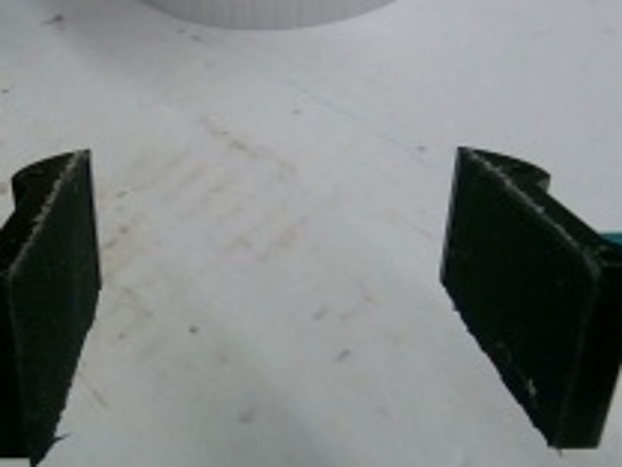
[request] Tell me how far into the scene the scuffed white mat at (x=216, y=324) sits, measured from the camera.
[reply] about 0.193 metres
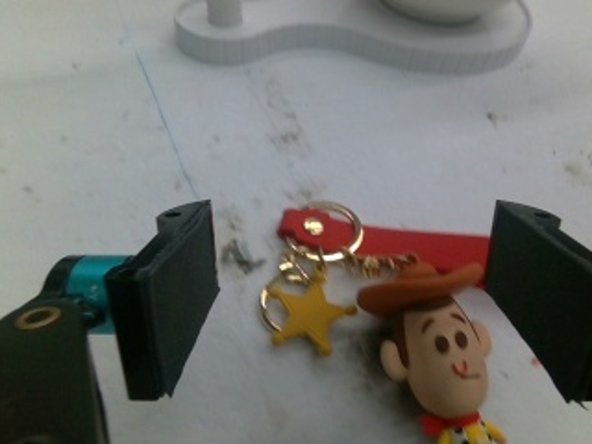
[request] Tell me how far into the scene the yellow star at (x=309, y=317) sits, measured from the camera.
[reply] about 0.142 metres
